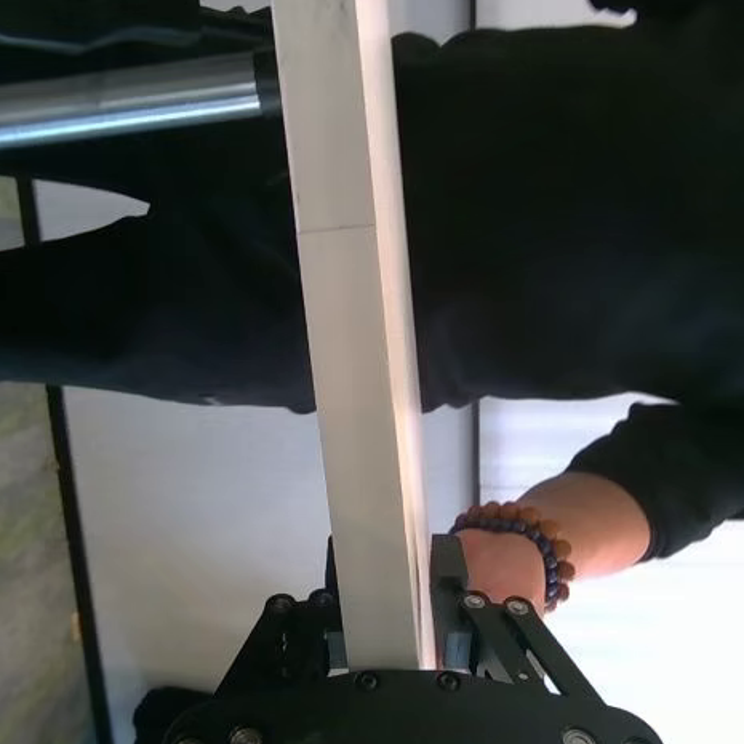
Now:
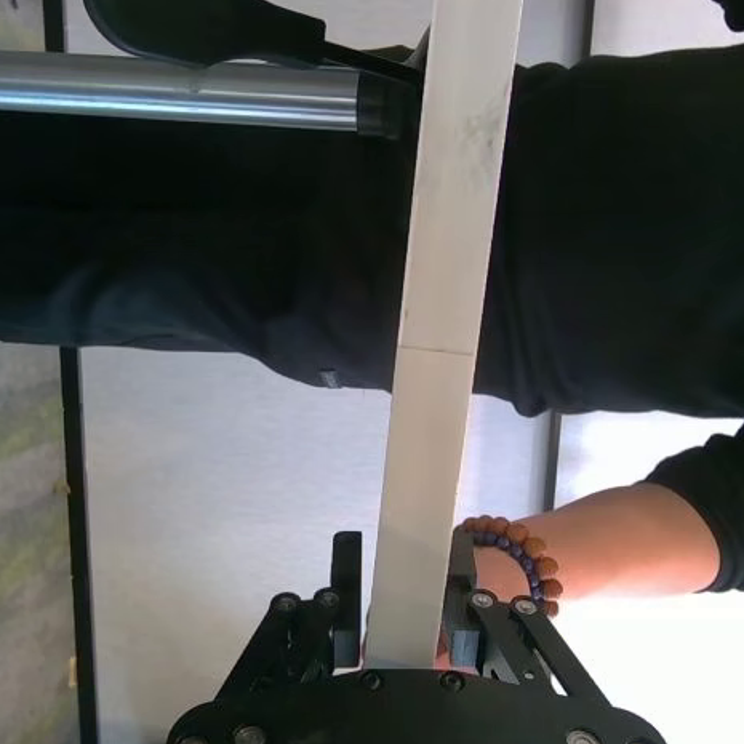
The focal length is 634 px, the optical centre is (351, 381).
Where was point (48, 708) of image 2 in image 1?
[57, 658]
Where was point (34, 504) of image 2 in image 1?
[27, 480]
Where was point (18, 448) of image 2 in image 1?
[9, 431]
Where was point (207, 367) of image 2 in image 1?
hidden
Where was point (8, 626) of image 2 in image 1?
[15, 586]
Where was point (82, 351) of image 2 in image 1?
hidden
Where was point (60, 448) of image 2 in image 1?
[46, 430]
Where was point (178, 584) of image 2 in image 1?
[162, 542]
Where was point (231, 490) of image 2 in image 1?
[201, 454]
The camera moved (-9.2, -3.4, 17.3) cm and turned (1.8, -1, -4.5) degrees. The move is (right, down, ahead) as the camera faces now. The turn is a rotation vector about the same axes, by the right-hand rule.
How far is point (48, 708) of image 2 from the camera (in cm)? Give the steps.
Match in image 1: (57, 658)
Lens distortion: small
Without the rotation = (57, 658) rotated by (-1.8, 1, 4.5) degrees = (45, 656)
Parallax in y = 656 − 708 = -52 px
Pixels from centre = 656 − 381 = 275 px
Depth = (focal length × move down − pixels from centre × move ahead) / parallax = (634 × (-3.4) − 275 × 17.3) / (-52) = (-2155.6 − 4757.5) / (-52) = -6913.1 / (-52) = 132.9 cm
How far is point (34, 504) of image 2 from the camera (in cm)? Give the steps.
Match in image 1: (27, 480)
Lens distortion: small
Without the rotation = (27, 480) rotated by (-1.8, 1, 4.5) degrees = (32, 474)
Parallax in y = 474 − 504 = -30 px
Pixels from centre = 474 − 381 = 93 px
Depth = (focal length × move down − pixels from centre × move ahead) / parallax = (634 × (-3.4) − 93 × 17.3) / (-30) = (-2155.6 − 1608.9) / (-30) = -3764.5 / (-30) = 125.5 cm
